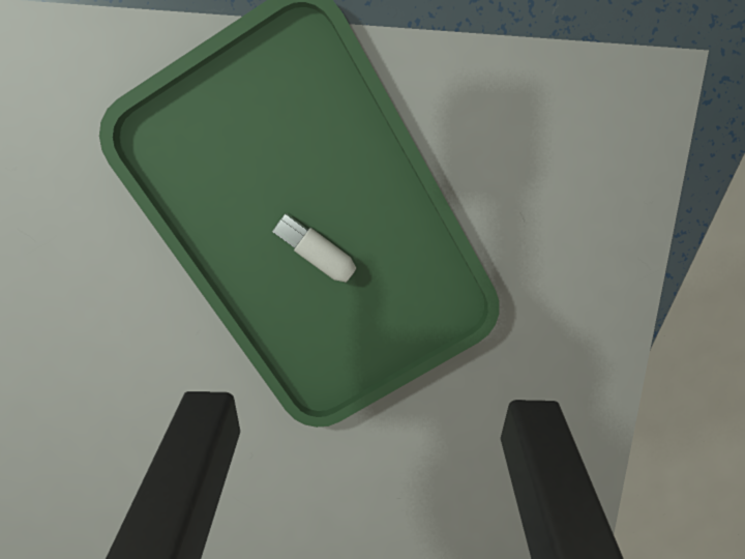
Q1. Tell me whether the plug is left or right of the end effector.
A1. left

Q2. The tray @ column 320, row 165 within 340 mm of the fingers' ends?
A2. yep

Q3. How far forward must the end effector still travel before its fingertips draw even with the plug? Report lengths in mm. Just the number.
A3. 157

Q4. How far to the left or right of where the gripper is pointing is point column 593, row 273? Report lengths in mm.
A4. 128 right

